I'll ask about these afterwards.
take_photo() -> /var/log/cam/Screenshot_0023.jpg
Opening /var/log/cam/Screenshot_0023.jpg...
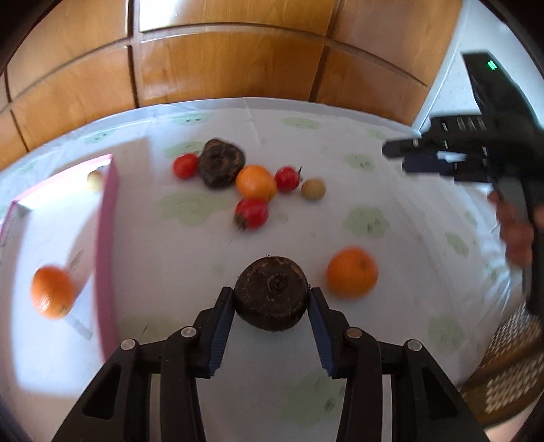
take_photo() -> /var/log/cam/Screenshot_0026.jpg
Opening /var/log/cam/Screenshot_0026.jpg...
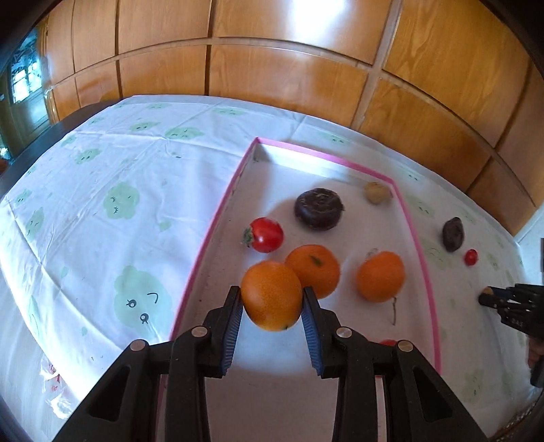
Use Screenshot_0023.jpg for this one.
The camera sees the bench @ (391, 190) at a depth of 10.0 inches.
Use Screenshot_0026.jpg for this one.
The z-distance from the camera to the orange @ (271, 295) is 3.9 inches.
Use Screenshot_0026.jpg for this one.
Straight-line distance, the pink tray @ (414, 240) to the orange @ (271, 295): 6.5 inches.
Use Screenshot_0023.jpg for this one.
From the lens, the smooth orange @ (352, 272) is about 5.3 inches away.
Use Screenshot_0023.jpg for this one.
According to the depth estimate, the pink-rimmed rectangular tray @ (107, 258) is 5.0 inches from the camera.
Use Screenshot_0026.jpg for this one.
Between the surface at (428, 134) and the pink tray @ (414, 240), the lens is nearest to the pink tray @ (414, 240).
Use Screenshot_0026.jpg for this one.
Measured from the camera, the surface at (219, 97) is 15.8 inches away.
